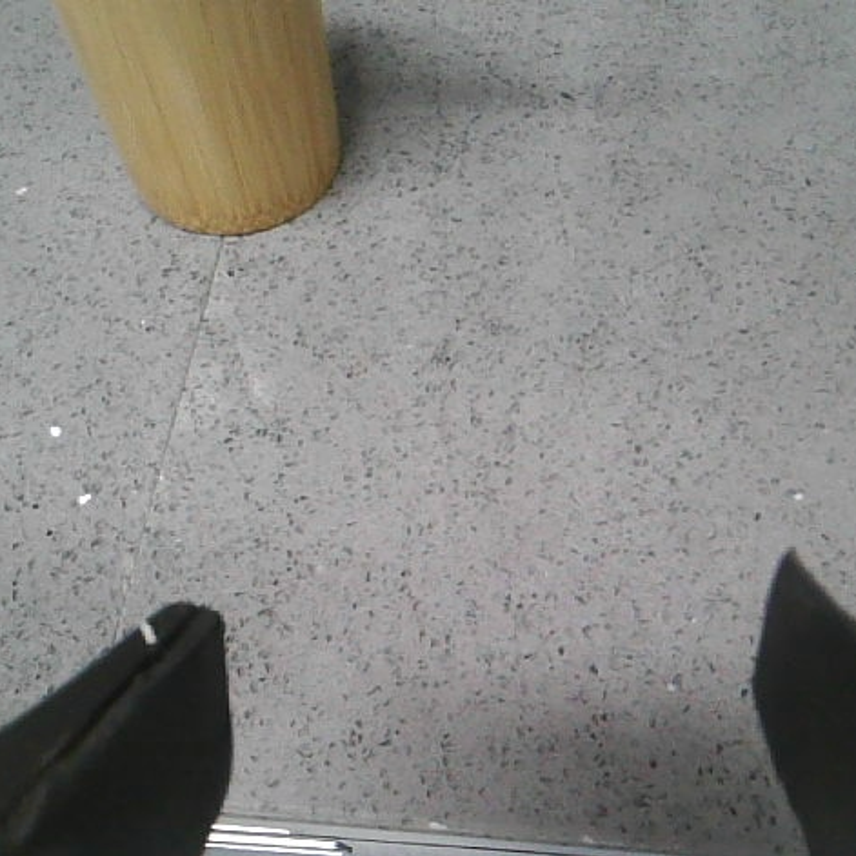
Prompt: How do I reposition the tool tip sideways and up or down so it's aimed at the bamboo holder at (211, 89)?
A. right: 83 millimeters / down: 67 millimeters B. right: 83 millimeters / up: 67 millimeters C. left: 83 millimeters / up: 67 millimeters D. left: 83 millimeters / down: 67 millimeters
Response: C.

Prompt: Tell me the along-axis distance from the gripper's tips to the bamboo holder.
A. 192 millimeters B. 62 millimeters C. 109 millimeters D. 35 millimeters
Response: A.

